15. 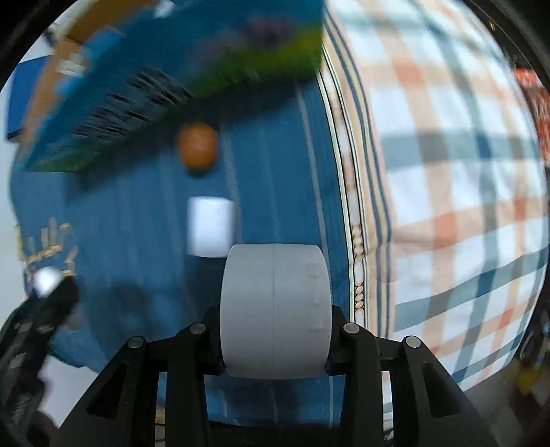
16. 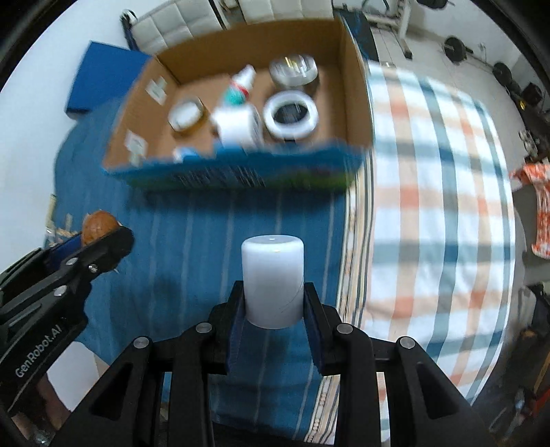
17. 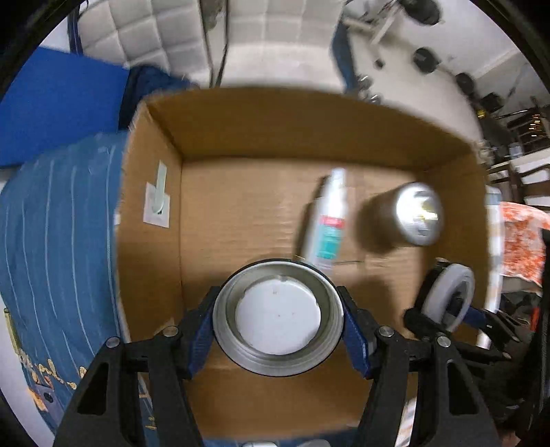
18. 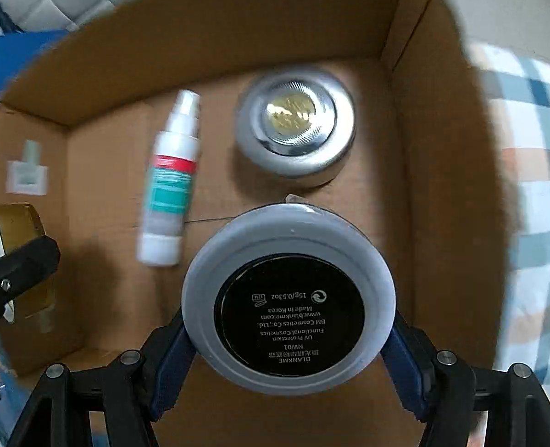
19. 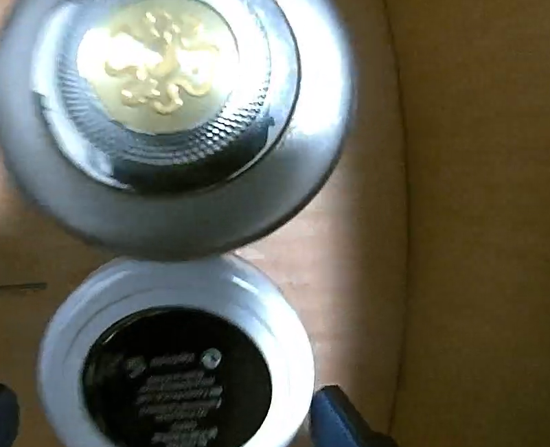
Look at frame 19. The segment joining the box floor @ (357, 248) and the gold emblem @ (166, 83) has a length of 9 cm.
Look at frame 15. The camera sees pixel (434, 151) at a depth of 14 cm.
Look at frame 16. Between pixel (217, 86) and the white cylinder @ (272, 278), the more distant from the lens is pixel (217, 86).
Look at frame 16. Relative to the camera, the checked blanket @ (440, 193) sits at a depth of 22 cm.
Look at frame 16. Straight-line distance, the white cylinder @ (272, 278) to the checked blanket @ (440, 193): 27 cm.
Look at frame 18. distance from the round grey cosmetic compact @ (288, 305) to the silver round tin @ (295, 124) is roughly 10 cm
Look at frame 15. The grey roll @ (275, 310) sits 8 cm from the camera.
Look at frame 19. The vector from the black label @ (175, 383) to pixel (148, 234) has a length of 5 cm.
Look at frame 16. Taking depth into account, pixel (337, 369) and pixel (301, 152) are 17 cm apart.
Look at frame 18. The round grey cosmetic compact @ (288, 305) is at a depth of 8 cm.
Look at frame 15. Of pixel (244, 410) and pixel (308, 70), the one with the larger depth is pixel (244, 410).
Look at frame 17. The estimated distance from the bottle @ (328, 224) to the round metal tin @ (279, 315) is 12 cm.
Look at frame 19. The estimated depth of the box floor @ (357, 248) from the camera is 13 cm.
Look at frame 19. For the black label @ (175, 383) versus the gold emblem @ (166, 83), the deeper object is the black label.
